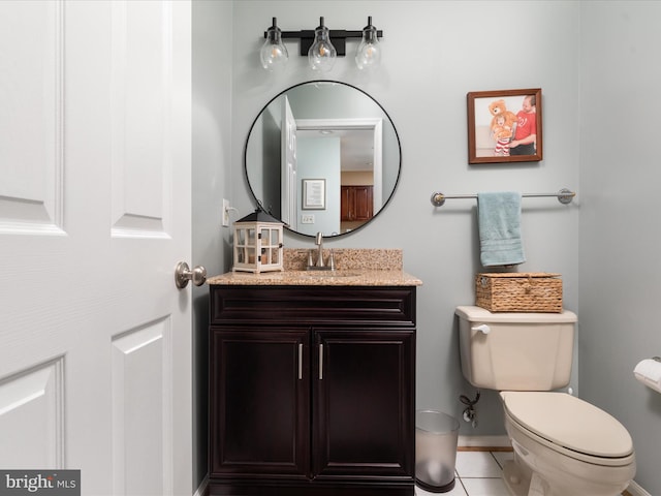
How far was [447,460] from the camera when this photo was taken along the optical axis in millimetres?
1418

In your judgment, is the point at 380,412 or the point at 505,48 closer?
the point at 380,412

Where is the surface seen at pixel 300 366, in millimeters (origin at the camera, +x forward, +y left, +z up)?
(1264, 116, -451)

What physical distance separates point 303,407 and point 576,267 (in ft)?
5.00

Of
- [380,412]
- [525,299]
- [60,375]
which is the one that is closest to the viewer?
[60,375]

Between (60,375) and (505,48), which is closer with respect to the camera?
(60,375)

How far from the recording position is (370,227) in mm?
1741

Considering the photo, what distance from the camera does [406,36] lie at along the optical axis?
171cm

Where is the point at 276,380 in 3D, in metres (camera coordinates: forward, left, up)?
(1.27, 0.21, -0.51)

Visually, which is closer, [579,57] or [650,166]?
[650,166]

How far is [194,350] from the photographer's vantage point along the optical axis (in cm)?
130

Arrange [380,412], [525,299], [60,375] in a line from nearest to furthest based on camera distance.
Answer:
[60,375] → [380,412] → [525,299]

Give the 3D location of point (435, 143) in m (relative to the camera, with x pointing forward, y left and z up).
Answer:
(1.72, -0.54, 0.54)

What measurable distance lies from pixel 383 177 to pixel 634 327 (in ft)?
4.10

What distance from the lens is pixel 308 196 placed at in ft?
5.75

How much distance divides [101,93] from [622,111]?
6.14 ft

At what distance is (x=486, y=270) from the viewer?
1701 mm

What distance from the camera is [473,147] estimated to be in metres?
1.69

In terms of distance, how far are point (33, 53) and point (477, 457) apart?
2.06 m

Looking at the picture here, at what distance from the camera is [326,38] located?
1613 mm

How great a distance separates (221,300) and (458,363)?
48.3 inches

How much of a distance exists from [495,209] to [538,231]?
30 cm

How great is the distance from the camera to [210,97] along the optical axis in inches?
56.8
